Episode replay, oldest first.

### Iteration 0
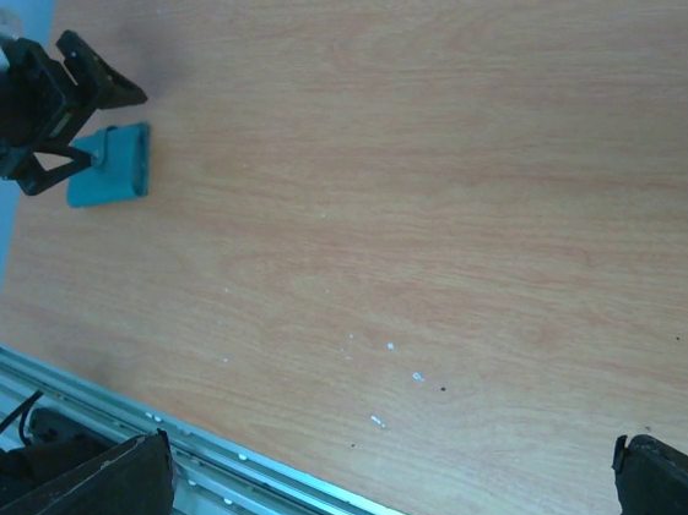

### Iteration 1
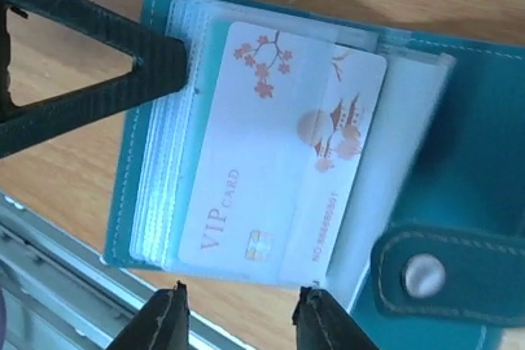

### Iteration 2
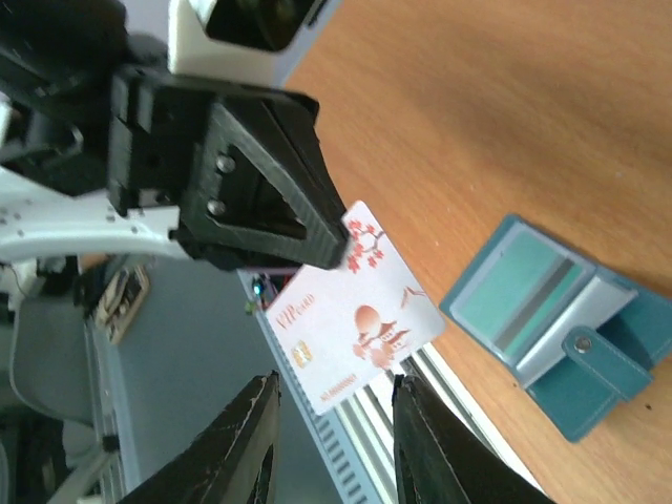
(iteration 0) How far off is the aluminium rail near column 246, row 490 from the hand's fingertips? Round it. 0.35 meters
